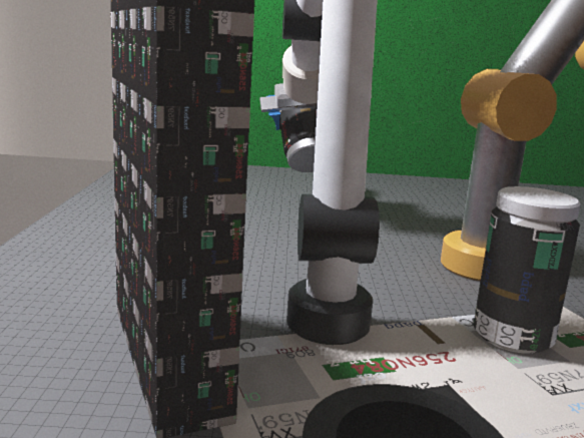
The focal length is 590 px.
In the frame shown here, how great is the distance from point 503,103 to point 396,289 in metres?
0.226

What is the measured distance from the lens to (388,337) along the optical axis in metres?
0.534

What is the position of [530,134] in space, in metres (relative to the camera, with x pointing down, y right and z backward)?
(-0.090, 0.256, -0.636)

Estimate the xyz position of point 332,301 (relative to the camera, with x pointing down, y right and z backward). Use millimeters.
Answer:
(71, 35, -515)

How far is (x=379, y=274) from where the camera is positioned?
0.681 metres

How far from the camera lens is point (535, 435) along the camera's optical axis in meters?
0.411

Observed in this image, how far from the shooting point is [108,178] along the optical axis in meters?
1.027

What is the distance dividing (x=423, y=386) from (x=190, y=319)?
0.663 ft

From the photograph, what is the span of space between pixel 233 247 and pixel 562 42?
463 mm

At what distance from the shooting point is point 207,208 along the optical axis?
34.7 cm

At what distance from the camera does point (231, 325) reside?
1.237ft

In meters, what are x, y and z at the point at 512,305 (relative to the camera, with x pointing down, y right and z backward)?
(0.074, 0.189, -0.508)

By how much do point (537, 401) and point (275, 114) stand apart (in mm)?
512

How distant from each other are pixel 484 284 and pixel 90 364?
34.0 cm

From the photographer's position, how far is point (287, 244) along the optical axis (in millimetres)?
760

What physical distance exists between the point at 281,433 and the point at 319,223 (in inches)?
6.72

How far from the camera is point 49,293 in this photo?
0.577m

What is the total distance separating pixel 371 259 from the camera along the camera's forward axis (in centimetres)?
50.6
